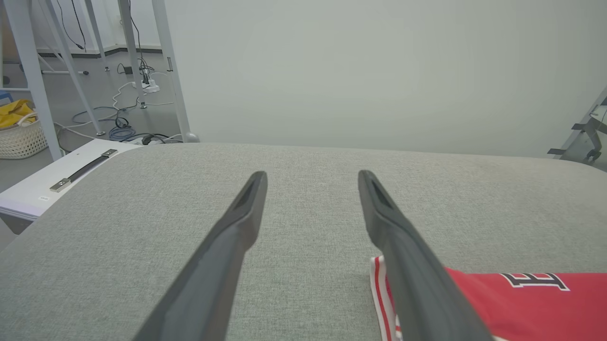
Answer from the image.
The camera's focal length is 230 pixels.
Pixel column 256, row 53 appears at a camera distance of 55.5cm.
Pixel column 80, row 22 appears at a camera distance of 199.8cm.
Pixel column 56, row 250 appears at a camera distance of 23.8cm.
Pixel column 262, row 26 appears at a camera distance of 52.2cm.
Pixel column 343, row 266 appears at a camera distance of 23.6cm.
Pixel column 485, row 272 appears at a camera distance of 24.0cm.
